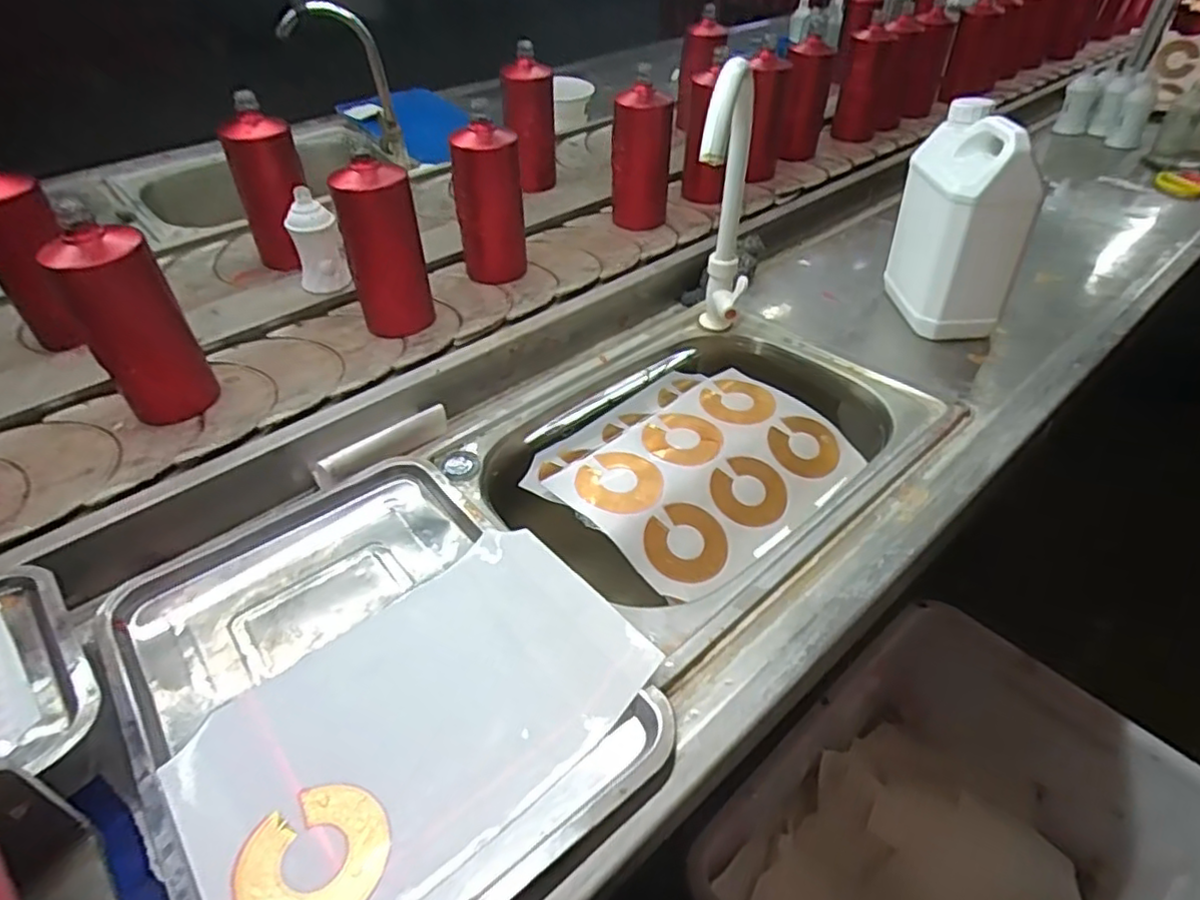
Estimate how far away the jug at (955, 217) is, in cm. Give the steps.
Opposite edges: (993, 102), (912, 330)
True size ≈ 27.9 cm
Size in pixels = √((993 - 912)² + (330 - 102)²) = 242 px
Focal length ≈ 680 px
Depth = focal length × true size / size in pixels = 680 × 27.9 / 242 = 78.4 cm
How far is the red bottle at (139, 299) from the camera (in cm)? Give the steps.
Opposite edges: (62, 201), (192, 418)
True size ≈ 24.3 cm
Size in pixels = √((192 - 62)² + (418 - 201)²) = 253 px
Depth = focal length × true size / size in pixels = 680 × 24.3 / 253 = 65.3 cm
